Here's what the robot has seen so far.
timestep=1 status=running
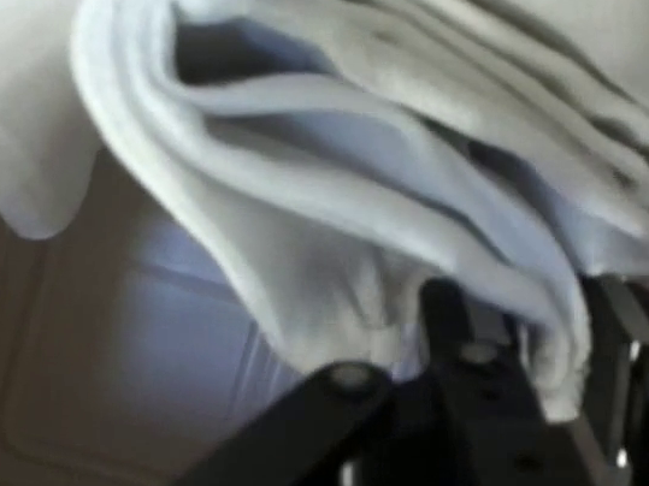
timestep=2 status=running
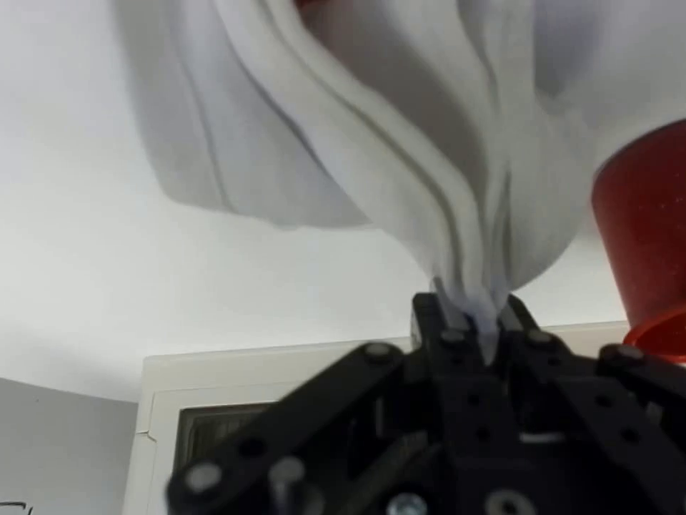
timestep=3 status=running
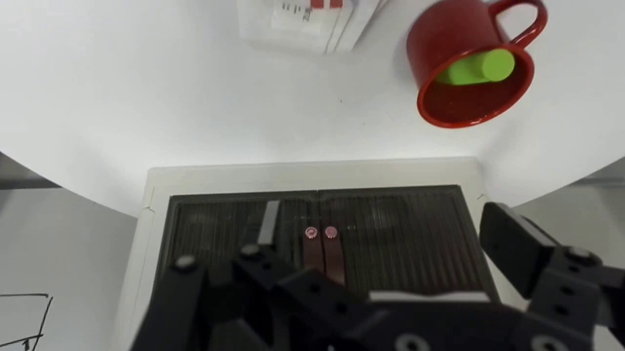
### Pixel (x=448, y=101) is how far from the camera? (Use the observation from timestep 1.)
12.6 centimetres

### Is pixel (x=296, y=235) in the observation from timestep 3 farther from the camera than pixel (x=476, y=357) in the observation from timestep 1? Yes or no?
Yes

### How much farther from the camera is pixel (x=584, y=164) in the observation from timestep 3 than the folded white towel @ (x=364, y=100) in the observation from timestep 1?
38.0 centimetres

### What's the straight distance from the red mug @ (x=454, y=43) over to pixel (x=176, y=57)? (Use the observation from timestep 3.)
24.2 centimetres

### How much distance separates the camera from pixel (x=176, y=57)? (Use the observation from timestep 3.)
33.4 centimetres

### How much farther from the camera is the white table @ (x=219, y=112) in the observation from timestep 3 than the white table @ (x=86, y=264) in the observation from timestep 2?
10.4 centimetres

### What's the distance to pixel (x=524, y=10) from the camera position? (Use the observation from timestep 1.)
12.0 centimetres

